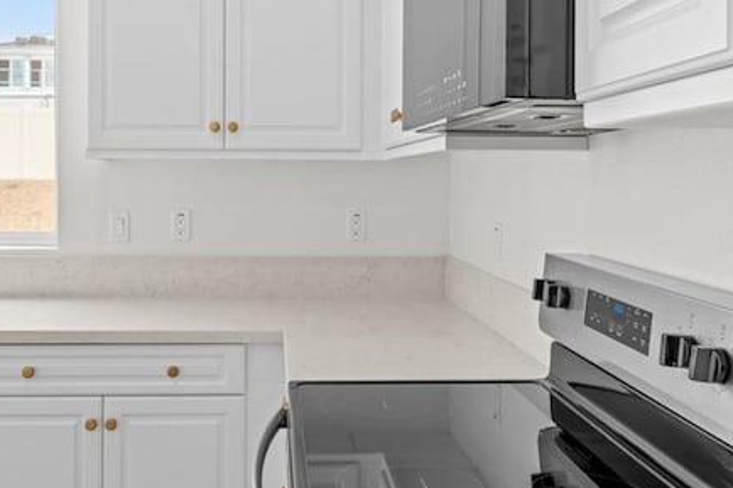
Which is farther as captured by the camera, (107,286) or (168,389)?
(107,286)

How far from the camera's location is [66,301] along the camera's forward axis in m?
2.78

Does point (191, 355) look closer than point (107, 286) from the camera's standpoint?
Yes

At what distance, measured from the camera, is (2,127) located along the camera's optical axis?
296cm

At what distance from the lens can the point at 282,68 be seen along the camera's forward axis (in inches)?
102

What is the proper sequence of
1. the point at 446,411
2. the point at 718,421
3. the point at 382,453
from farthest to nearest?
the point at 446,411, the point at 382,453, the point at 718,421

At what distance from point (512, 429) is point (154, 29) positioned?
1.66 m

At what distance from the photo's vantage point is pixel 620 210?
162 cm

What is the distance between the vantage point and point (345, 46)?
261 cm

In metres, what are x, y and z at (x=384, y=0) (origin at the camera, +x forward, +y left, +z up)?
(2.56, -0.05, 0.72)

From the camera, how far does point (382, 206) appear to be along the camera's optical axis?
3.00m

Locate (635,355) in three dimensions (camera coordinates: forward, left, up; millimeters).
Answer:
(1320, -390, -161)

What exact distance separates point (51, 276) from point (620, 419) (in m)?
2.05

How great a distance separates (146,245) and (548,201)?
1467 mm

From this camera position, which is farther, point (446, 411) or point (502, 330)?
point (502, 330)

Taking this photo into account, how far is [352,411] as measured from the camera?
1555 mm

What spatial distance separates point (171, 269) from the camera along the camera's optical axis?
290 centimetres

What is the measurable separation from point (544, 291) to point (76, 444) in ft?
4.47

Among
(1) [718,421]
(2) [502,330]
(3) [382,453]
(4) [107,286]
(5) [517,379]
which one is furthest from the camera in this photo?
(4) [107,286]

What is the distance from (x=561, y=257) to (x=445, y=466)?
567mm

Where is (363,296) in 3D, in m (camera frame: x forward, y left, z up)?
(2.97, 0.01, -0.17)

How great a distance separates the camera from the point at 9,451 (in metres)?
2.32

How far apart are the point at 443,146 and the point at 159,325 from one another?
103cm
